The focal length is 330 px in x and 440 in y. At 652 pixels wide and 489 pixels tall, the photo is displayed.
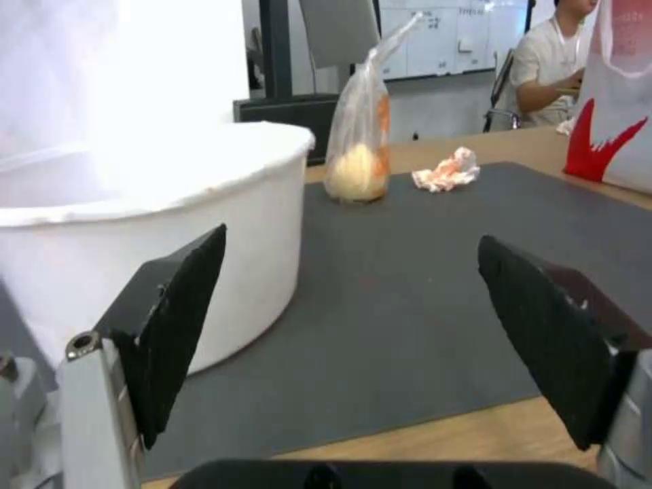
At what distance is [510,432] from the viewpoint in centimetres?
15.8

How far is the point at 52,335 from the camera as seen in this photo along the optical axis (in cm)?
17.1

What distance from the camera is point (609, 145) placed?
0.427 meters

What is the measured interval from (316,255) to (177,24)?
56.1 cm

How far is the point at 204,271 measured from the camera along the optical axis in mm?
109

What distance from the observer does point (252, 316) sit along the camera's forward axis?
0.207 metres

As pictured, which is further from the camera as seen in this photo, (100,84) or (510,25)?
(510,25)

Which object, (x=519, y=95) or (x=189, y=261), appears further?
(x=519, y=95)

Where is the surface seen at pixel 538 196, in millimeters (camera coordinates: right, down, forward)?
(272, -48, 417)

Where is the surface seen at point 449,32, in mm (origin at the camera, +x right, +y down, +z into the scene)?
(1075, -1388, 2825)

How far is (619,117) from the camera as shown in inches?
15.88

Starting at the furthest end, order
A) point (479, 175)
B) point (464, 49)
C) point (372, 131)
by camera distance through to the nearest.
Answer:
point (464, 49) → point (479, 175) → point (372, 131)

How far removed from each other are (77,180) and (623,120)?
1.949 feet

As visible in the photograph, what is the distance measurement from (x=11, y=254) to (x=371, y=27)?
1.714 meters

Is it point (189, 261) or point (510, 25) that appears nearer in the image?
point (189, 261)

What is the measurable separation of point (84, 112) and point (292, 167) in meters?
0.681

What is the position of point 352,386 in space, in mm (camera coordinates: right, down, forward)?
(15, 60, 188)

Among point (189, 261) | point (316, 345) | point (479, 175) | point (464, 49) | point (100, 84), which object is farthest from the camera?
point (464, 49)

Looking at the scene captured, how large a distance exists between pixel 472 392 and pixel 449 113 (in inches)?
133.36

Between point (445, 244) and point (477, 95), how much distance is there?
3378mm

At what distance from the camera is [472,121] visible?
3272 mm

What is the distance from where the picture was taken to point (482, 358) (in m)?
0.199

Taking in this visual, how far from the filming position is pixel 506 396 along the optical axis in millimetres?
175
